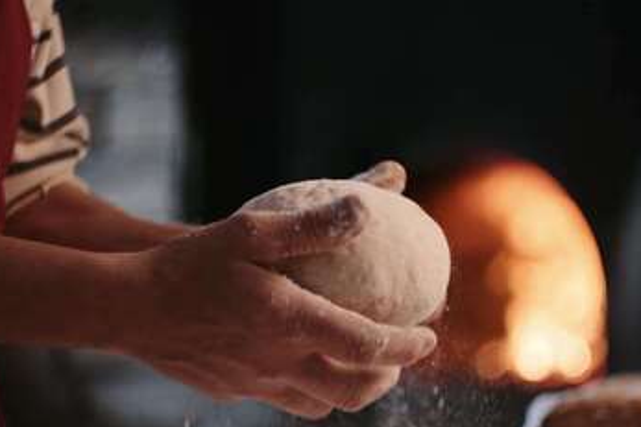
### Looking at this photo, what's the depth of the round dough @ (372,257) (metres)?
About 1.17 m.

### How do the surface at (148,337) and the surface at (229,104) compare, which is closer to the camera?
That would be the surface at (148,337).

### For this photo, is the surface at (340,263) or the surface at (471,180) closer to the camera?
Looks like the surface at (340,263).

### Not the pixel distance, the real one: how far is the round dough @ (372,257) from the surface at (340,263) (metres)?
Straight line: 0.02 m.

### how far the surface at (148,337) from the surface at (471,180)
(in metres)
Approximately 1.33 m.

